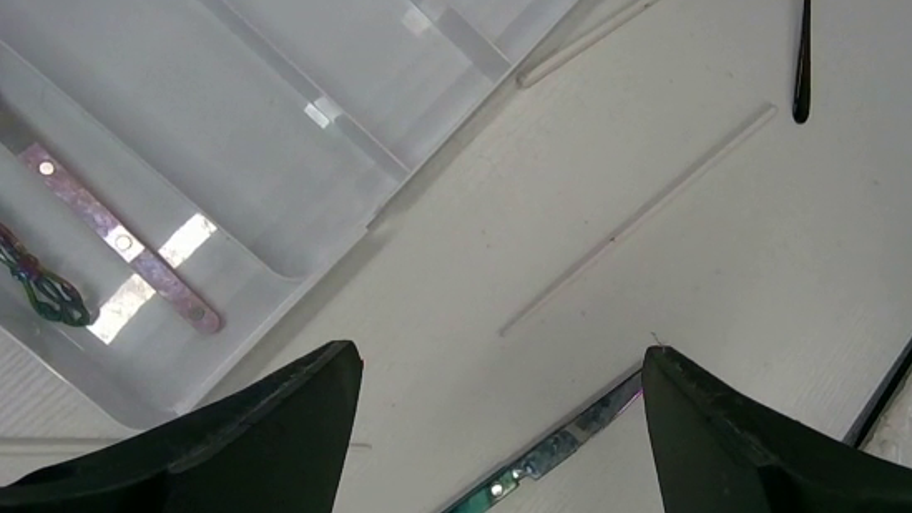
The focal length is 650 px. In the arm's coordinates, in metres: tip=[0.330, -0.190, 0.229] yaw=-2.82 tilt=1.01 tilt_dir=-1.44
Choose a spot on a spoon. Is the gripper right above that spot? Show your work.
Spoon: pixel (803, 92)
Spot straight below the gripper: (398, 352)
Gap right in the image ≈ 0.257 m
Gap up in the image ≈ 0.171 m
Image right, in the arm's axes = (cos(yaw), sin(yaw)) = (cos(-2.82), sin(-2.82)) = (-0.949, -0.316)
Image up, in the arm's axes = (-sin(yaw), cos(yaw)) = (0.316, -0.949)
Move = gap right · image right + gap up · image up = 0.257 · (-0.949, -0.316) + 0.171 · (0.316, -0.949) = (-0.190, -0.243) m
Target = tip + move = (0.330, -0.190) + (-0.190, -0.243) = (0.140, -0.433) m
Distance to move = √((-0.190)² + (-0.243)²) = 0.308 m
Lined up (within 0.02 m)? 0.308 ≥ 0.02, so no
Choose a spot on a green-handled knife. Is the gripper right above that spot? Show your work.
Green-handled knife: pixel (558, 444)
Spot straight below the gripper: (398, 352)
Gap right in the image ≈ 0.090 m
Gap up in the image ≈ -0.051 m
Image right, in the arm's axes = (cos(yaw), sin(yaw)) = (cos(-2.82), sin(-2.82)) = (-0.949, -0.316)
Image up, in the arm's axes = (-sin(yaw), cos(yaw)) = (0.316, -0.949)
Move = gap right · image right + gap up · image up = 0.090 · (-0.949, -0.316) + (-0.051) · (0.316, -0.949) = (-0.102, 0.020) m
Target = tip + move = (0.330, -0.190) + (-0.102, 0.020) = (0.228, -0.170) m
Distance to move = √((-0.102)² + 0.020²) = 0.104 m
Lined up (within 0.02 m)? 0.104 ≥ 0.02, so no
